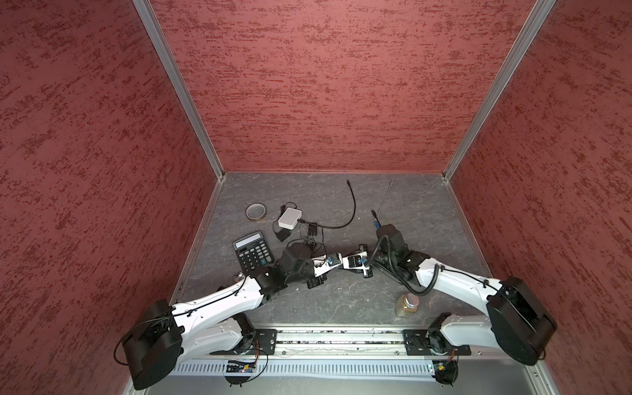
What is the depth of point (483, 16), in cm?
75.2
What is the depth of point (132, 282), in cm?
69.7
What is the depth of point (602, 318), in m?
0.577
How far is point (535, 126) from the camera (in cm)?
76.6
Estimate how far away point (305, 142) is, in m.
1.127
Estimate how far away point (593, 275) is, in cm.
59.8
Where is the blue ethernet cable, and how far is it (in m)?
(377, 223), 1.041 m
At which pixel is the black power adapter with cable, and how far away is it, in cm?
(282, 235), 99.0 cm
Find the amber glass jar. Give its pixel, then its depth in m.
(407, 305), 0.735 m
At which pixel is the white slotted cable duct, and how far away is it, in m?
(268, 369), 0.712 m
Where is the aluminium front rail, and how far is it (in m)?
(295, 343), 0.764 m
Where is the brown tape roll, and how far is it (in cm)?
(255, 211), 108.4 cm
